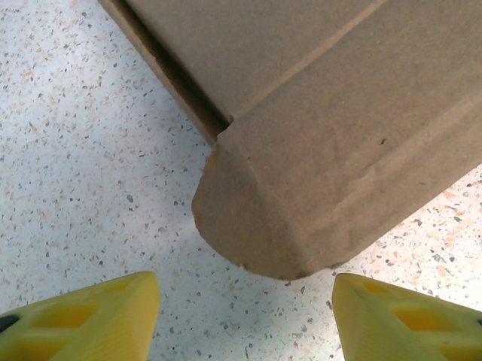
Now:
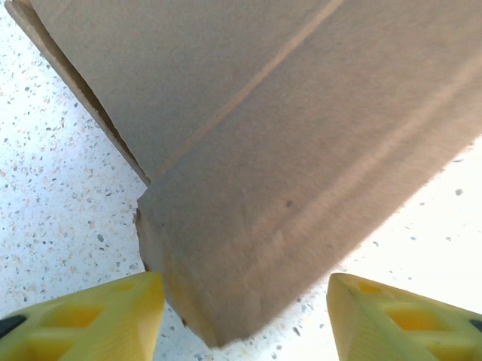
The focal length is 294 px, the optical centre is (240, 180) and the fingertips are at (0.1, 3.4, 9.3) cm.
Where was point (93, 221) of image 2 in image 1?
[123, 181]
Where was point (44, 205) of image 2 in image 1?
[74, 162]
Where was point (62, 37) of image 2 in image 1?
out of view
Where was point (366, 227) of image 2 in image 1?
[460, 167]
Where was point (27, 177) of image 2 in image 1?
[59, 134]
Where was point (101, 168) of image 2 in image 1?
[136, 128]
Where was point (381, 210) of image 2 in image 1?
[477, 152]
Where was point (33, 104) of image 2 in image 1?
[71, 61]
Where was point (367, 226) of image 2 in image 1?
[462, 167]
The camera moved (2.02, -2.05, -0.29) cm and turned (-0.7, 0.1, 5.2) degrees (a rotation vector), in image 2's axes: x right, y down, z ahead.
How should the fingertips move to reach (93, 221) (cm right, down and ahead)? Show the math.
Match in image 1: (123, 181)
Lens distortion: small
Without the rotation = (123, 181) rotated by (0.7, -0.1, -5.2) degrees = (123, 188)
Shift in y = 188 - 221 = -33 px
Pixels from centre = 188 - 180 = 8 px
Depth = (focal length * move down - pixels from centre * move ahead) / shift = (294 * (-2.05) - 8 * (-0.29)) / (-33) = (-602.7 - (-2.32)) / (-33) = -600.38 / (-33) = 18.2 cm
Right of the camera = (x - centre x) * depth / focal length = (93 - 240) * 18.2 / 294 = -9.1 cm
Down from the camera = (y - centre y) * depth / focal length = (221 - 180) * 18.2 / 294 = 2.5 cm
Offset = (right, down, depth) - fingertips = (-9.1, 2.5, 18.2) - (0.1, 3.4, 9.3) = (-9.2, -0.9, 8.9) cm
Would the fingertips close on that exact spot? no
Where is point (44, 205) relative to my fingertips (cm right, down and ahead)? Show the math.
Match in image 1: (74, 162)
Lens distortion: small
Without the rotation = (74, 162) rotated by (0.7, -0.1, -5.2) degrees = (72, 174)
Shift in y = 174 - 205 = -31 px
Pixels from centre = 174 - 180 = -6 px
Depth = (focal length * move down - pixels from centre * move ahead) / shift = (294 * (-2.05) - (-6) * (-0.29)) / (-31) = (-602.7 - 1.74) / (-31) = -604.44 / (-31) = 19.5 cm
Right of the camera: about -13.2 cm
Down from the camera: about 1.7 cm
Offset = (right, down, depth) - fingertips = (-13.2, 1.7, 19.5) - (0.1, 3.4, 9.3) = (-13.3, -1.7, 10.2) cm
Would the fingertips close on that exact spot? no
